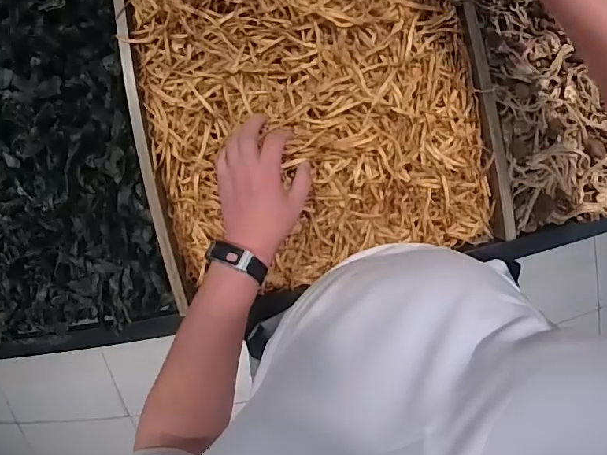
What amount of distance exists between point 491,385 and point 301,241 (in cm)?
37.4

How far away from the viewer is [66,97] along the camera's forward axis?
19.95 inches

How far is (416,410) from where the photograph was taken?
10.43 inches

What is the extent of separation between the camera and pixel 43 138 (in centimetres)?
51.1

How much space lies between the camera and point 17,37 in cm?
47.1

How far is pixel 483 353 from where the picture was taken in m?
0.298

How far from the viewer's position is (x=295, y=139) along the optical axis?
54.8 cm

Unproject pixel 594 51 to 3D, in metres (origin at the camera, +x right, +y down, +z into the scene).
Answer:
(0.230, -0.141, 0.317)

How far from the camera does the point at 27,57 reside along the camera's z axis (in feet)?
1.572

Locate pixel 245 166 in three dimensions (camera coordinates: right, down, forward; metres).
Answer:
(-0.064, -0.066, 0.524)

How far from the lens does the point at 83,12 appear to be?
522 millimetres

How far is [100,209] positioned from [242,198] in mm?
206

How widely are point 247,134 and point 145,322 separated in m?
0.300

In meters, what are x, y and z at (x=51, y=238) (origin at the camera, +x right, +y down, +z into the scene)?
(-0.365, 0.020, 0.630)

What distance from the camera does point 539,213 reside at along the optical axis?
1.986 ft

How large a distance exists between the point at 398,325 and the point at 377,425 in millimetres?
96

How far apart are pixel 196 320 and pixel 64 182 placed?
249 millimetres
